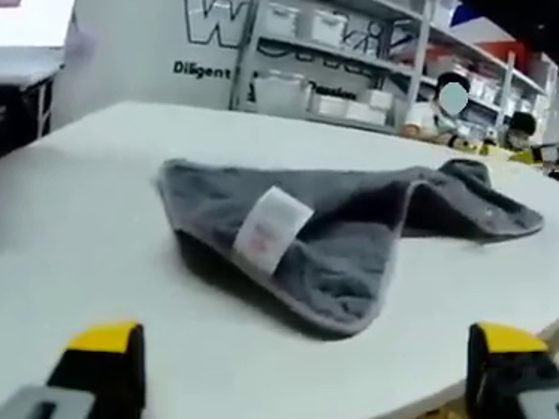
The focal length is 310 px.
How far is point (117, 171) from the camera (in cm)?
34.6
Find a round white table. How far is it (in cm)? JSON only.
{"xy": [59, 199], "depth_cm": 23.6}
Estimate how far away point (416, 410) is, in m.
0.132
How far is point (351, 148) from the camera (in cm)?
84.3
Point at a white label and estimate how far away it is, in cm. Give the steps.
Pixel: (268, 228)
Endpoints: (248, 263), (291, 197)
Apparent size = √((291 − 248)² + (263 − 197)²) = 79 px
Actual size ≈ 4.6 cm
Distance = focal length × actual size ÷ apparent size = 310 × 4.6 ÷ 79 = 18.1 cm
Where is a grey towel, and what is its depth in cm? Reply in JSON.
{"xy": [343, 220], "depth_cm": 31.4}
